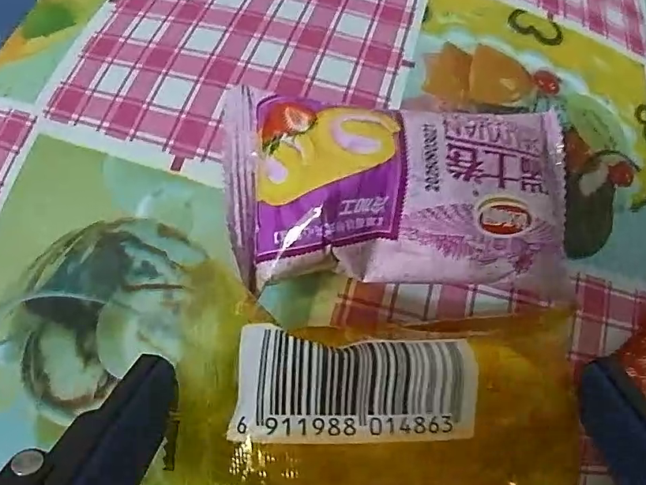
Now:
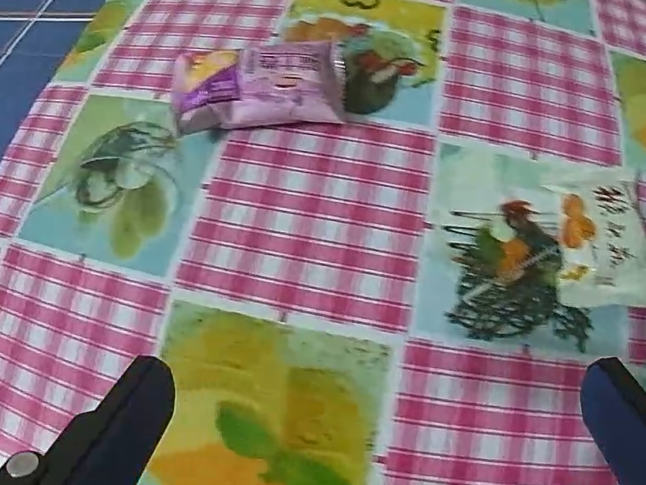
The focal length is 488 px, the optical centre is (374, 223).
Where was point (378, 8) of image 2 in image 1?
[563, 47]
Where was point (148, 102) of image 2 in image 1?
[157, 174]
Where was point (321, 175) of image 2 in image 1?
hidden
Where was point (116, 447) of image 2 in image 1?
on the gripper
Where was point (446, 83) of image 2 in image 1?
out of view
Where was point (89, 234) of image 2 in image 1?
hidden
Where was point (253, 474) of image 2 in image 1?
out of view
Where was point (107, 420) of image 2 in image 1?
on the gripper
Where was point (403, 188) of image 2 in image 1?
hidden
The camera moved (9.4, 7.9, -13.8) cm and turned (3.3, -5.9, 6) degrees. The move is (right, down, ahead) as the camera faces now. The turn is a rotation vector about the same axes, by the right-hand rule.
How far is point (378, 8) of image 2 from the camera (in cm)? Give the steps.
Same point in image 1: (563, 47)
Lens distortion: too large to triangulate
Estimated depth: about 33.1 cm
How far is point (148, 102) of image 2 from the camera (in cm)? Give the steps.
Same point in image 1: (157, 174)
Lens distortion: too large to triangulate
Estimated depth: about 28.9 cm
